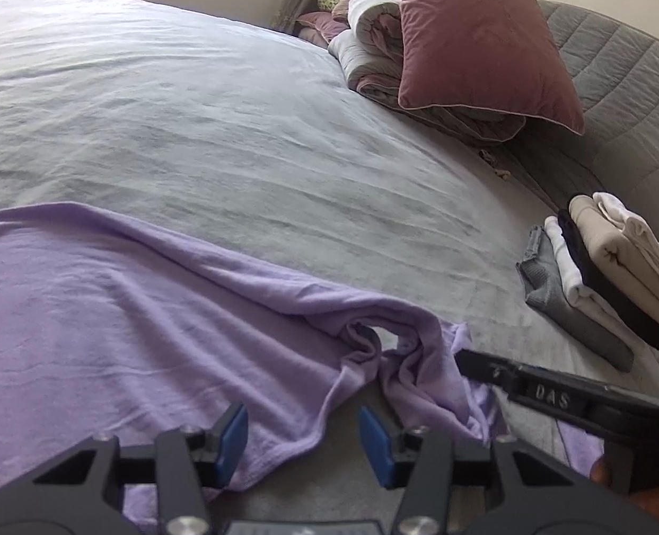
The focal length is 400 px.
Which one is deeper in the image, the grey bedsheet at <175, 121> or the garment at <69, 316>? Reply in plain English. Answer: I'd go with the grey bedsheet.
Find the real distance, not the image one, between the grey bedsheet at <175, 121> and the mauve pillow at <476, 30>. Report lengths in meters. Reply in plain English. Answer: Just about 0.663 meters.
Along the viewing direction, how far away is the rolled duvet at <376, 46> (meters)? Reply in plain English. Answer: About 0.876 meters from the camera.
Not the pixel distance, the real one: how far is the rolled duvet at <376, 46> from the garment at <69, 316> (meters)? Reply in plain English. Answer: The distance is about 0.951 meters.
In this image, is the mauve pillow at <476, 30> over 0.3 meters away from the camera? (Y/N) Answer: Y.
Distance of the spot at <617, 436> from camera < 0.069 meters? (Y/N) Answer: N.
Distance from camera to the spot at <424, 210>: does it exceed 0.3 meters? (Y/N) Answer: Y.
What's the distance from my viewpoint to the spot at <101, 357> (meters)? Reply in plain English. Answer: Looks like 0.155 meters.
